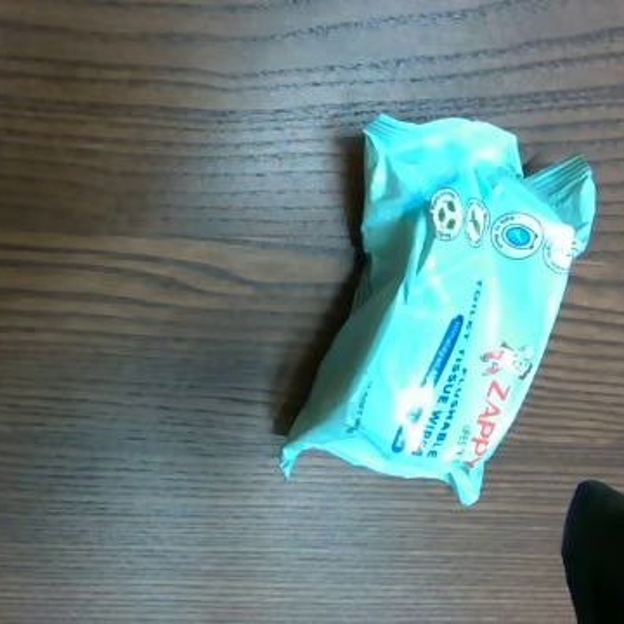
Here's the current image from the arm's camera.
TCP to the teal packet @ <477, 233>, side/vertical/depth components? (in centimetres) right 6.3 cm, then up 2.2 cm, then forward 8.3 cm
